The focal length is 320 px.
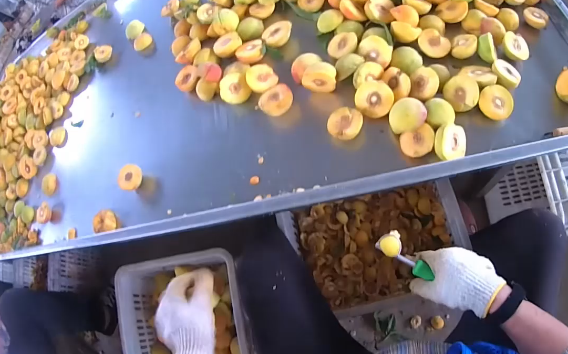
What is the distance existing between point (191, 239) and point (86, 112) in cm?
50.2

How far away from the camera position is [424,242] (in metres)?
0.625

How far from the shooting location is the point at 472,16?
1.694 feet

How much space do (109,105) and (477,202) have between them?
1060 mm

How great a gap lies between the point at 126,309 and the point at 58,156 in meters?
0.479

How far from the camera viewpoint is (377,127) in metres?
0.542

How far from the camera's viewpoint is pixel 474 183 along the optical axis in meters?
0.783

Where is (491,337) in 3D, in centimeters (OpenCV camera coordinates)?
(33.8, 26.9, 40.5)

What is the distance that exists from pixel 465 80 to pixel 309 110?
0.955 feet

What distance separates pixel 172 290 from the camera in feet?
1.406

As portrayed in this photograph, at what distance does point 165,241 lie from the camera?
985 mm

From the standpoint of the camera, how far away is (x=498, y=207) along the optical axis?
763mm

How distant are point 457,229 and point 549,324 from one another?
31.0 cm

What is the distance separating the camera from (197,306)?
15.66 inches

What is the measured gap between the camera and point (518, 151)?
38.9cm

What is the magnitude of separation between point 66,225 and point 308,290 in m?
0.645

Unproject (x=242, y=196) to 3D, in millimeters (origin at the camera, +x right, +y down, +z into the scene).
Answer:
(-72, 34, 553)

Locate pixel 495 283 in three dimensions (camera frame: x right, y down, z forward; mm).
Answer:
(262, 134, 323)
